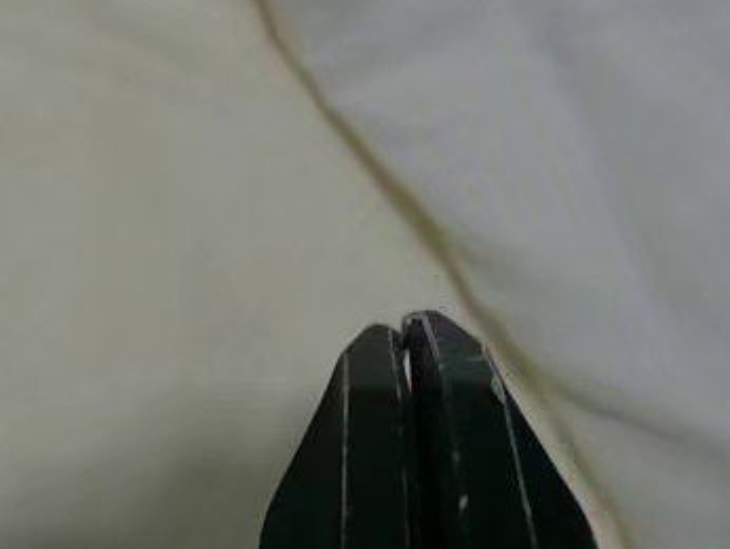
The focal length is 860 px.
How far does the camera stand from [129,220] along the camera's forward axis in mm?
193

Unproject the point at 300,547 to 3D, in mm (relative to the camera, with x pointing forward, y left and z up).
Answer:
(73, 5, -23)

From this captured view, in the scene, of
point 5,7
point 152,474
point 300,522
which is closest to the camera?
point 300,522

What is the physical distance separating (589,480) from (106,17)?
0.163 m

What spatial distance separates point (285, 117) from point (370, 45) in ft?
0.093

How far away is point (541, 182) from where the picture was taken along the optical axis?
200 mm

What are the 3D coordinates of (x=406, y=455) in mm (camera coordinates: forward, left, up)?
(84, -4, -17)

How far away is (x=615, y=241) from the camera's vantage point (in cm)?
19.3

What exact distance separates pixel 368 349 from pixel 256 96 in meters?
0.132

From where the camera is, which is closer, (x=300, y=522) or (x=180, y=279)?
(x=300, y=522)

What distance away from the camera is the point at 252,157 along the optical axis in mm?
207

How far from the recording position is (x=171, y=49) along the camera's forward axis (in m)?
0.218

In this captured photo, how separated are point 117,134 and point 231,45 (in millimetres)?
41

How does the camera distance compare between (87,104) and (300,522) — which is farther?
(87,104)

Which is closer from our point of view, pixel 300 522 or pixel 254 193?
pixel 300 522

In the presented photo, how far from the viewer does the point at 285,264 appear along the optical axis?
7.72 inches

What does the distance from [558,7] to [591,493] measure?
115 mm

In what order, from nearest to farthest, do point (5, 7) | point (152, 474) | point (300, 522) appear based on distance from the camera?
point (300, 522) < point (152, 474) < point (5, 7)

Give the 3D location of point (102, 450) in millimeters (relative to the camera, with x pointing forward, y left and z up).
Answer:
(172, 52, -35)

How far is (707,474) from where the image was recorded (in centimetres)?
18.1

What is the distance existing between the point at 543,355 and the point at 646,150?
53 mm

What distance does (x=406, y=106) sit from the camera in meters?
0.215

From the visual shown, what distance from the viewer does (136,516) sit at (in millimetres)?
168
